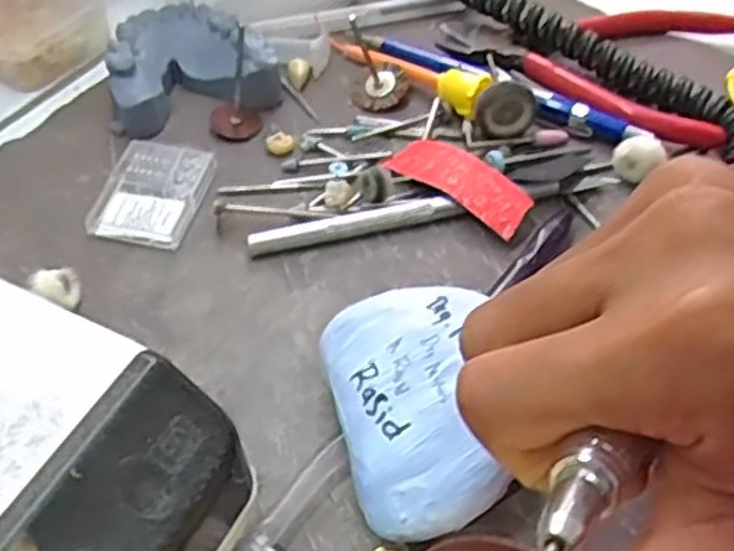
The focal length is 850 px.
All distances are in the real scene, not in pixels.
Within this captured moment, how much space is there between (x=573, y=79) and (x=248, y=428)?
0.660ft

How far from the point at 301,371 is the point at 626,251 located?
131 mm

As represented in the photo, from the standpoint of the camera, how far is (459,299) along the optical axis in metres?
0.24

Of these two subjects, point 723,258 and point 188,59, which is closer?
point 723,258

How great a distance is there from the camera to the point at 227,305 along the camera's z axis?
0.936 ft

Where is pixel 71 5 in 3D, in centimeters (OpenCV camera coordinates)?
(-13.1, -11.9, 37.7)

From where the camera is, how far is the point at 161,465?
18.3 cm

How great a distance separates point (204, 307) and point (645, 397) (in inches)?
6.76

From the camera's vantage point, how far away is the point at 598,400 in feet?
0.50

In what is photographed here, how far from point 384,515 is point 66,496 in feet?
0.29

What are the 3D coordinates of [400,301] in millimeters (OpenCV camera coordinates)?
(10, 7, 247)

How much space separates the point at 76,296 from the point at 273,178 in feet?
0.28

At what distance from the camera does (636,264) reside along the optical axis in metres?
0.16

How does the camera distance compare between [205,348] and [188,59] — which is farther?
[188,59]

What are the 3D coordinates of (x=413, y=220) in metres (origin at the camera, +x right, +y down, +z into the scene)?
(0.017, -0.020, 0.306)

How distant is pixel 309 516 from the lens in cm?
23.8

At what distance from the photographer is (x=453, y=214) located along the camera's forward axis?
0.31m

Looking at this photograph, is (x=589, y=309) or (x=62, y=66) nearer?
(x=589, y=309)

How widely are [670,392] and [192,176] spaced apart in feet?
0.71

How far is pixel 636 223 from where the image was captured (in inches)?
6.53

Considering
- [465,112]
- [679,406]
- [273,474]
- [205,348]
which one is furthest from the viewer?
[465,112]

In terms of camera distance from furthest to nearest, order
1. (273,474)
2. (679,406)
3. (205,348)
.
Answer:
(205,348) → (273,474) → (679,406)

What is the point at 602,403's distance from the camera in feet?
0.50
